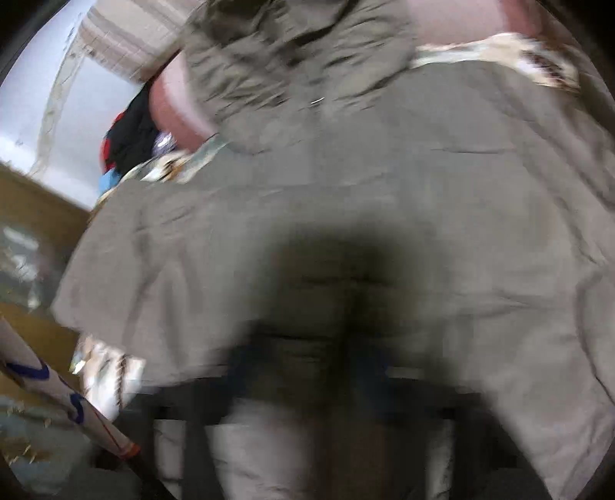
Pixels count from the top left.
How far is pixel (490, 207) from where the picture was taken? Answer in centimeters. 9.4 cm
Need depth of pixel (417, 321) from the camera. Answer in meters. 0.099 m
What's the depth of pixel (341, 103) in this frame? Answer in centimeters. 17.0 cm
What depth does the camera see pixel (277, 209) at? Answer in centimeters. 16.4 cm
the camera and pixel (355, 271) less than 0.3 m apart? yes
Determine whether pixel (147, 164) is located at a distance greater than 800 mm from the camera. no
